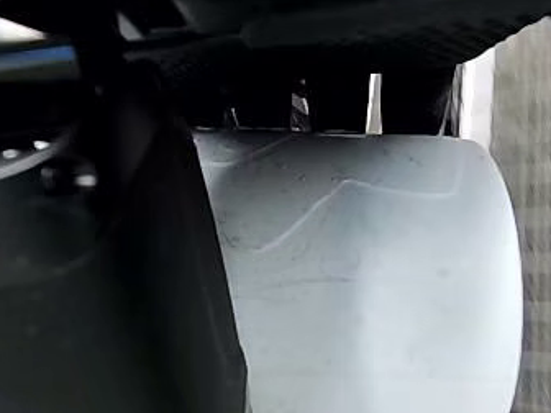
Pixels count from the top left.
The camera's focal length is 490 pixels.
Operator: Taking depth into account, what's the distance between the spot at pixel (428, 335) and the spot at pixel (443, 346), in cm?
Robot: 0.4
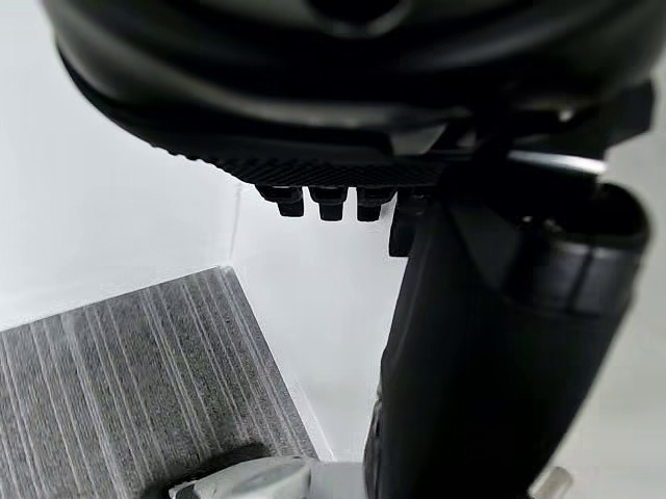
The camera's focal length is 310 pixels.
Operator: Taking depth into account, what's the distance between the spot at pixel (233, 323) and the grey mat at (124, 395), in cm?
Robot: 19.9
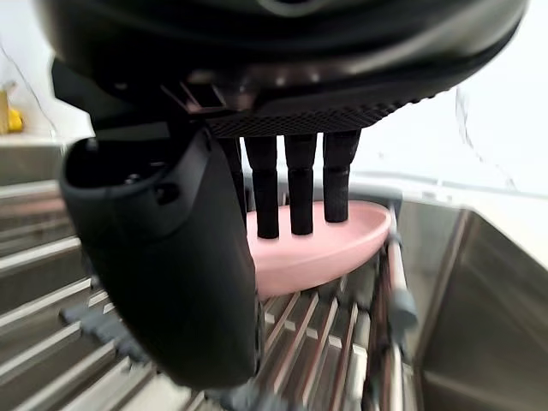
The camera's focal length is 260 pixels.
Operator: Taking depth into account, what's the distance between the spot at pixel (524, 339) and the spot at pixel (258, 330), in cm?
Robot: 20.1
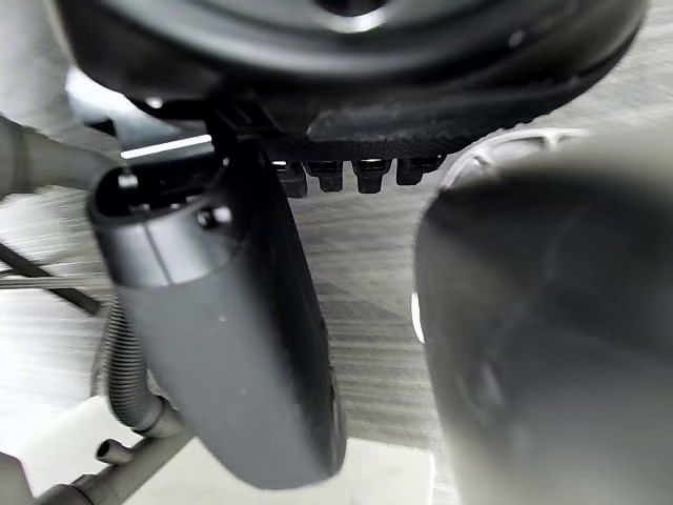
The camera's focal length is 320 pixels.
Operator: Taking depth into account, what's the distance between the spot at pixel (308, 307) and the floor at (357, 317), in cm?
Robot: 64.5
